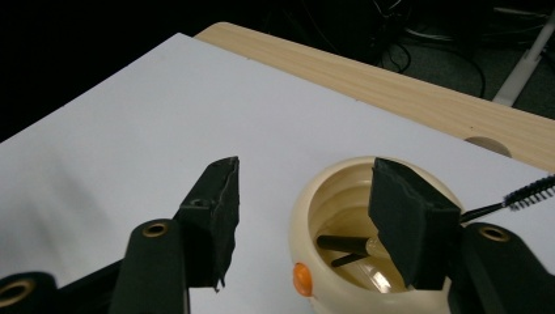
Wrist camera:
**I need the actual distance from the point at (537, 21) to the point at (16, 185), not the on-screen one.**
roughly 2.084 m

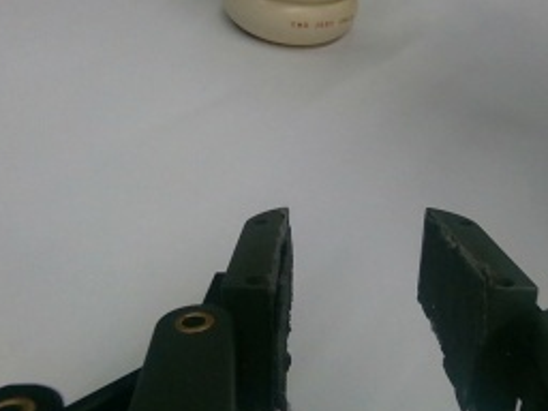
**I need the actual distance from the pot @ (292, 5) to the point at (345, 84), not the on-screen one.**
roughly 0.063 m

